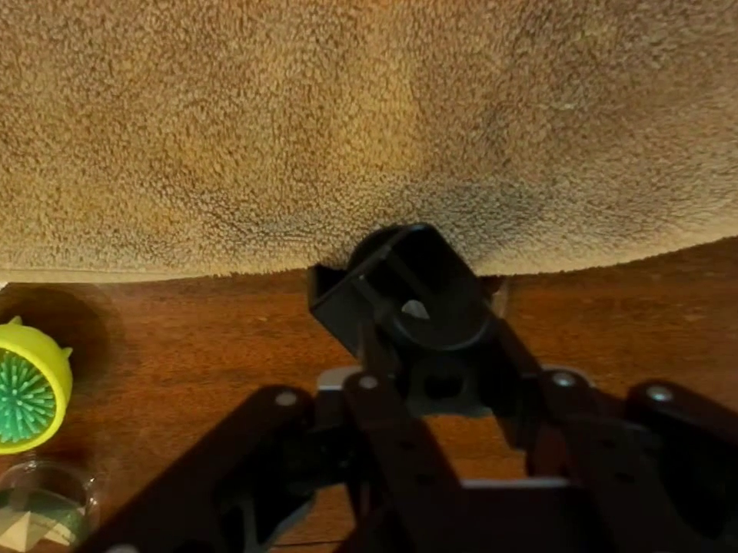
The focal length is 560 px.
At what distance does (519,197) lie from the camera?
10.08 inches

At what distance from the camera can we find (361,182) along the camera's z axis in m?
0.24

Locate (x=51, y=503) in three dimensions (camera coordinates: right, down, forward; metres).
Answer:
(-0.151, 0.108, 0.260)

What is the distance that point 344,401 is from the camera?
122 mm

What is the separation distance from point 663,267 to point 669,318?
3.0 centimetres

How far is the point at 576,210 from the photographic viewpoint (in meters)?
0.26

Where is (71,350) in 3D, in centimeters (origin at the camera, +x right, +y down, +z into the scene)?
(-14.2, 3.6, 26.2)

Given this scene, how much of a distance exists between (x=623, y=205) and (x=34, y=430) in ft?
0.92

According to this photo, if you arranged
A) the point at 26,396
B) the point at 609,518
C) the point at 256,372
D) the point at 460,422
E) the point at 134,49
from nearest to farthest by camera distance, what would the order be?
the point at 609,518 → the point at 134,49 → the point at 26,396 → the point at 256,372 → the point at 460,422

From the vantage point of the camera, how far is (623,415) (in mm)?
126

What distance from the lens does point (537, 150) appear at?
0.25 meters

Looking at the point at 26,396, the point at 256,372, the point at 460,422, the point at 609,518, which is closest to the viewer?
the point at 609,518

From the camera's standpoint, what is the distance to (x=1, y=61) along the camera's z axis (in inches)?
8.12

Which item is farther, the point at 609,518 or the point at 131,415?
the point at 131,415

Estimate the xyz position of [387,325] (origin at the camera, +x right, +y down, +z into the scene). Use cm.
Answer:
(0.5, 1.5, 17.0)

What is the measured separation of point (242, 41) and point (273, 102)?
25 mm

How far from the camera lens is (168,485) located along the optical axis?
91 mm

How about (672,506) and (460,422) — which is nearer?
(672,506)

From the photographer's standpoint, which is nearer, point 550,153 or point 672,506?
point 672,506

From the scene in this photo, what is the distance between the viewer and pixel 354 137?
0.24 m

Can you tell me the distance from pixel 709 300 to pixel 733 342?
0.106ft

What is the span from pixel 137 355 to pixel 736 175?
0.939 feet

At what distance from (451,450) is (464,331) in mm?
168
